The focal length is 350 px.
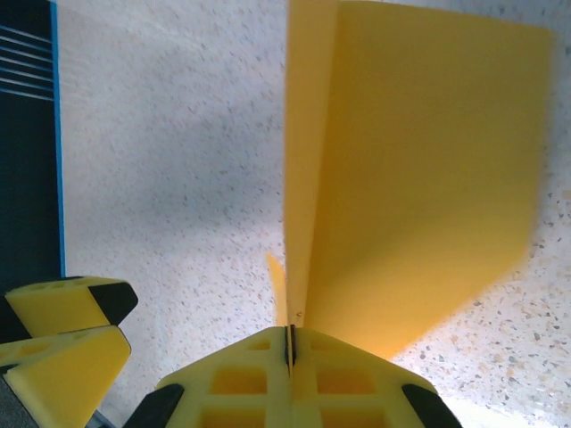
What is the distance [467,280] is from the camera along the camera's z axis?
171 mm

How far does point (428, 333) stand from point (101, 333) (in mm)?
158

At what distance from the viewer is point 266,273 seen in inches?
10.56

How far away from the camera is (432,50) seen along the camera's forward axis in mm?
176

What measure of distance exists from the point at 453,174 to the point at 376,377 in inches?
5.28

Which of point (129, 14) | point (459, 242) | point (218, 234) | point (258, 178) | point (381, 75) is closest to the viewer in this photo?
point (459, 242)

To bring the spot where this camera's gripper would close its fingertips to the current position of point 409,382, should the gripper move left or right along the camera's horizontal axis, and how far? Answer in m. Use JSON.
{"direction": "right", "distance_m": 0.021}

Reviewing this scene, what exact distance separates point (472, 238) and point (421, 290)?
0.122 ft

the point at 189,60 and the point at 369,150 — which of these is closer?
the point at 369,150

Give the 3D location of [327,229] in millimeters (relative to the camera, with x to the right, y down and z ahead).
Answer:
(25, 7, 215)

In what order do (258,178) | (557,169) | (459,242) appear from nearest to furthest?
(557,169) < (459,242) < (258,178)

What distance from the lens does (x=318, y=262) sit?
0.722 feet

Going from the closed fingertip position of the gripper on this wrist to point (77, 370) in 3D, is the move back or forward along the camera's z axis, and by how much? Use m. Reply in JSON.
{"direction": "forward", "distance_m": 0.031}

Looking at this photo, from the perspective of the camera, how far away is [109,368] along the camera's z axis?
13.5 centimetres

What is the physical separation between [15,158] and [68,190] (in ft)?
0.396

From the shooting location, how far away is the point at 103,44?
18.63 inches

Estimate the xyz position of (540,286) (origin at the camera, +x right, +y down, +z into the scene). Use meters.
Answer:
(0.112, 0.031, 0.153)

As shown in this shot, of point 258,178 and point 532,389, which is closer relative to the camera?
point 532,389

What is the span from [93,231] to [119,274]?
106mm

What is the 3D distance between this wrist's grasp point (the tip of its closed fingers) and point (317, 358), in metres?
0.022

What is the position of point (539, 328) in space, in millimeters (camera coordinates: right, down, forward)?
(112, 49, 153)

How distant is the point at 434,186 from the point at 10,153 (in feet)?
2.326

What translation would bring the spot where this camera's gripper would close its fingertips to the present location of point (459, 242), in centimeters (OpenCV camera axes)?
(8.3, -2.2, 7.8)

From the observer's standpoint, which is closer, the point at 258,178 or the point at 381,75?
the point at 381,75

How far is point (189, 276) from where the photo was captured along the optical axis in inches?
13.43

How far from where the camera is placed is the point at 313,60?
0.740 ft

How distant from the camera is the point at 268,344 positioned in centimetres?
8.0
